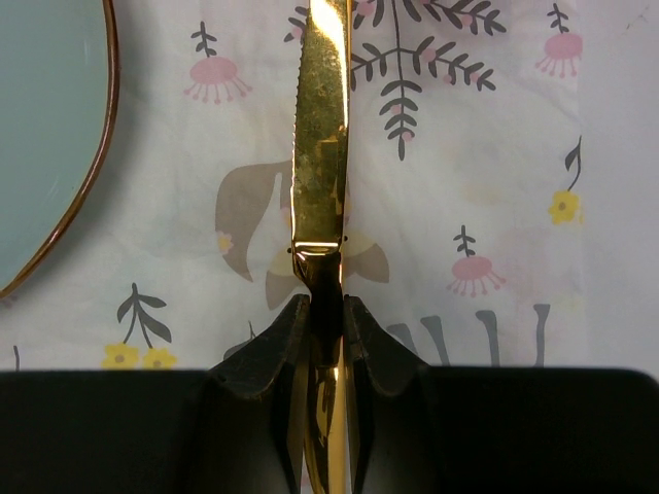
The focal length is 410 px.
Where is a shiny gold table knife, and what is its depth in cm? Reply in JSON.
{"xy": [321, 113], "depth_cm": 13.7}
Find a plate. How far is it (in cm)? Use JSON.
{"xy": [58, 45], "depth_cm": 14.5}
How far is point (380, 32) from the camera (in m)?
0.158
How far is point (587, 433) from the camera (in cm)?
3.0
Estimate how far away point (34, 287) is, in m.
0.151
